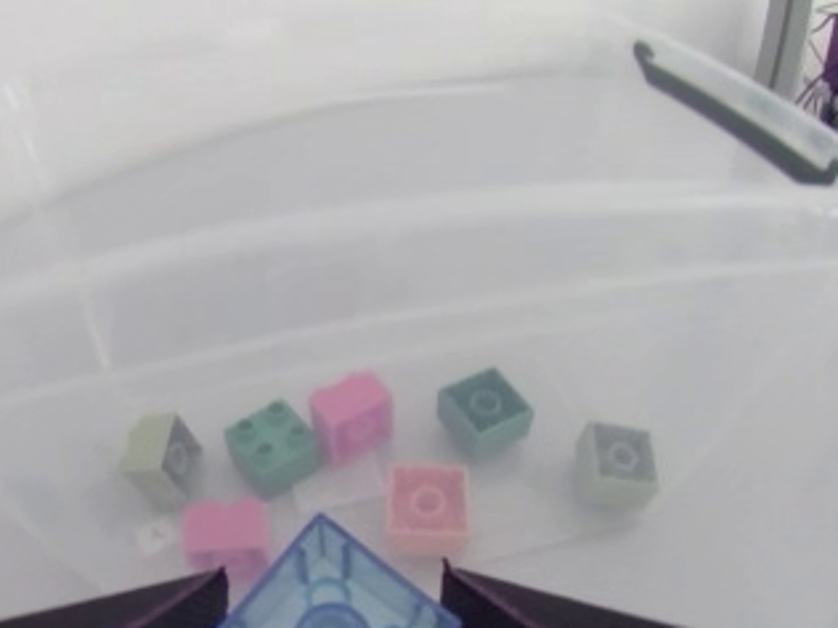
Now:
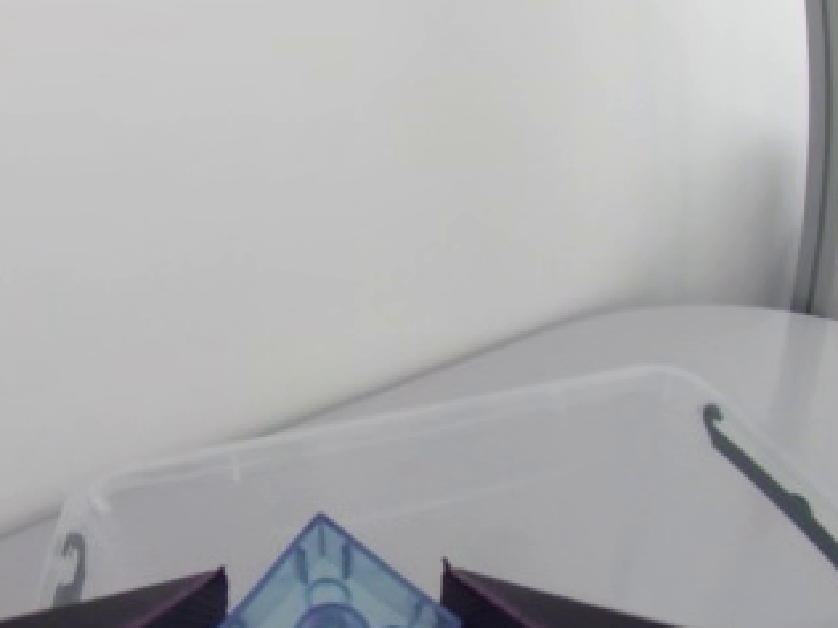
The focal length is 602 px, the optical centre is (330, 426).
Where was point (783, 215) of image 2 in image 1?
[748, 35]
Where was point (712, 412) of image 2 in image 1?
[645, 44]
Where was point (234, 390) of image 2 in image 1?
[162, 103]
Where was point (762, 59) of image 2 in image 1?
out of view
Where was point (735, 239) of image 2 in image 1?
[695, 41]
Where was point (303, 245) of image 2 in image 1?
out of view
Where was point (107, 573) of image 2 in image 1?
[6, 159]
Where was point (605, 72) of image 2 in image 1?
out of view
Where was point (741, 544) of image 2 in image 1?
[683, 168]
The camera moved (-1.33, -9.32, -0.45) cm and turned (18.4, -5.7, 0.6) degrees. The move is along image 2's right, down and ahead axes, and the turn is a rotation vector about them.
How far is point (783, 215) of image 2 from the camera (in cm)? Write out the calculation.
Same point in image 1: (748, 35)
Lens distortion: too large to triangulate
Estimated depth ≈ 101.1 cm
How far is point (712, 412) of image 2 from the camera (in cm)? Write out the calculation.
Same point in image 1: (645, 44)
Lens distortion: too large to triangulate
Estimated depth ≈ 22.9 cm
